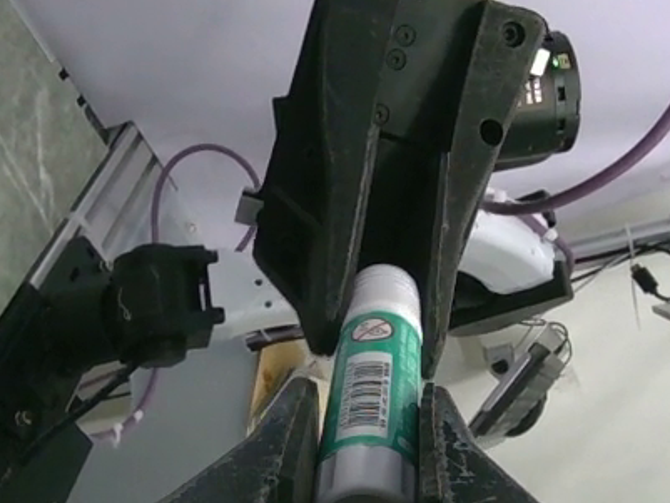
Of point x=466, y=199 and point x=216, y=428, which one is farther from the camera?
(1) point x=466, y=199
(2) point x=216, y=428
2

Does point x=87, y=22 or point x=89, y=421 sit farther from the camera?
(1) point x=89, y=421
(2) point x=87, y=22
2

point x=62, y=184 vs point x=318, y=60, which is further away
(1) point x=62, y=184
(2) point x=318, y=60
1

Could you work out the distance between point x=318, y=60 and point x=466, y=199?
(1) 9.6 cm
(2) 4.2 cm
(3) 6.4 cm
3

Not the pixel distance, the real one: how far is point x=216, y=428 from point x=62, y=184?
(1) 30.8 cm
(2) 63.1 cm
1

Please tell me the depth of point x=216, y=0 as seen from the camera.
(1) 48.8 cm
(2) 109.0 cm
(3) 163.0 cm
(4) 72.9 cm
4

